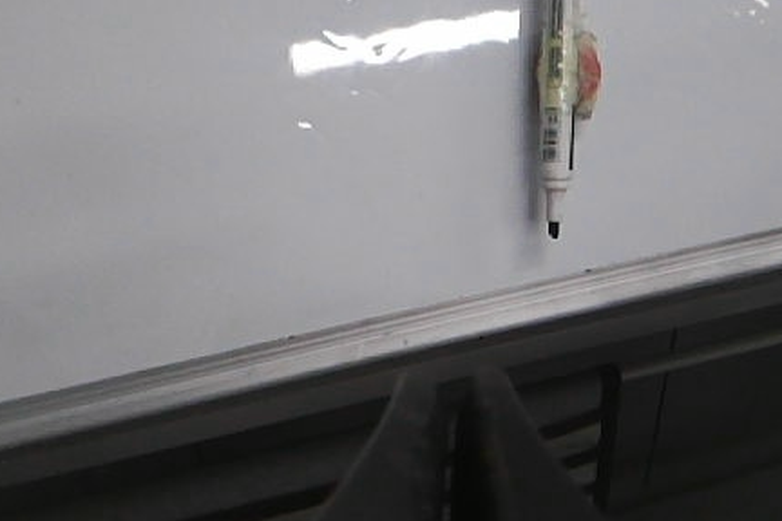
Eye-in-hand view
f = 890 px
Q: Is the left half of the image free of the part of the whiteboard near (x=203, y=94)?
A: no
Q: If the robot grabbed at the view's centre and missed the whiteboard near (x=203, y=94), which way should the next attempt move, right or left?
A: left
